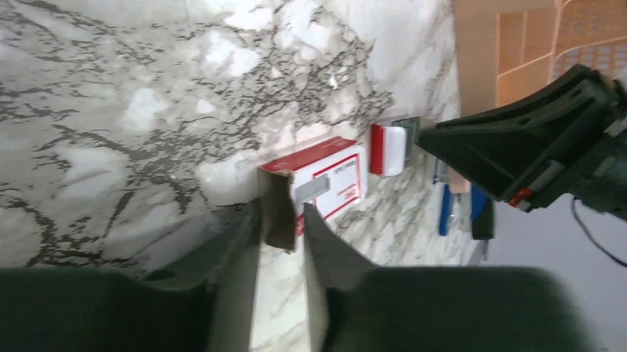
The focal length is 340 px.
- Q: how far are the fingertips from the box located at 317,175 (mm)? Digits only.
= 25
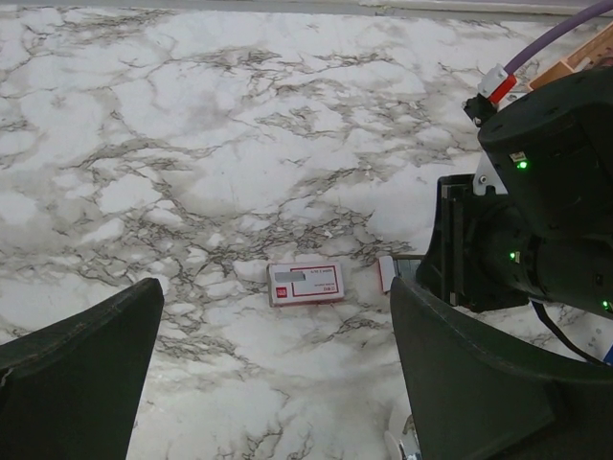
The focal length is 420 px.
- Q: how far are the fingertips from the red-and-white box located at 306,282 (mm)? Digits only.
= 235
